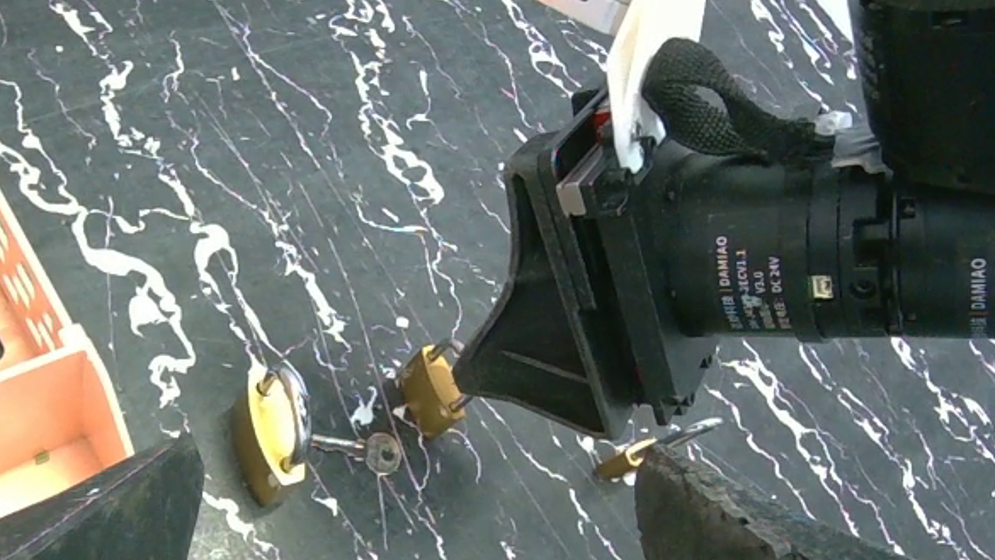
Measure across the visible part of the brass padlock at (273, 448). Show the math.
True size ≈ 5.3 cm
Endpoints: (263, 367), (281, 501)
Size in the image = √((281 - 263)² + (501 - 367)²) = 135 px
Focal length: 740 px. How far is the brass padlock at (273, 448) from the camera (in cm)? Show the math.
Distance = focal length × true size / size in the image = 740 × 5.3 / 135 = 29.1 cm
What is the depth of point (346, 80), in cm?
42.8
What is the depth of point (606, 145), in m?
0.20
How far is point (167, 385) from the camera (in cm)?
31.8
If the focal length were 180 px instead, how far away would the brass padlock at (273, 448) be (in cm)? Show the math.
Distance = focal length × true size / size in the image = 180 × 5.3 / 135 = 7.1 cm
